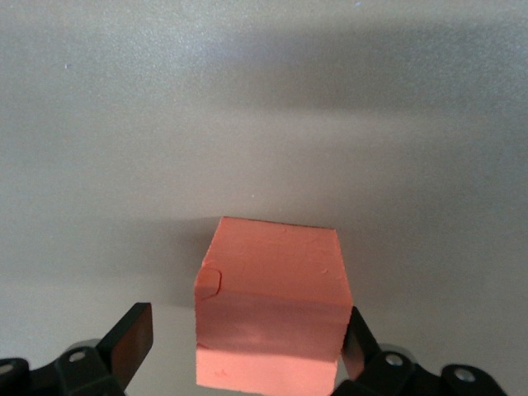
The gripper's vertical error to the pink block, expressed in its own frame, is 2.8 cm up.
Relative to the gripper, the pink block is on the right.
